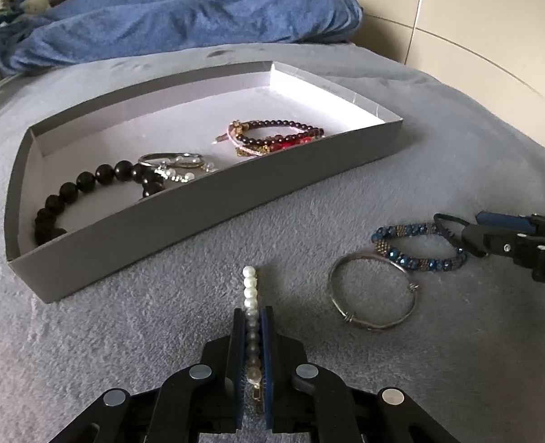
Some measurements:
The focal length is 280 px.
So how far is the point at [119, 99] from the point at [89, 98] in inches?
6.4 inches

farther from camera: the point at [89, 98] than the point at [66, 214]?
Yes

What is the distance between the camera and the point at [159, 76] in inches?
15.0 inches

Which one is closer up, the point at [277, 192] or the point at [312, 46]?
The point at [277, 192]

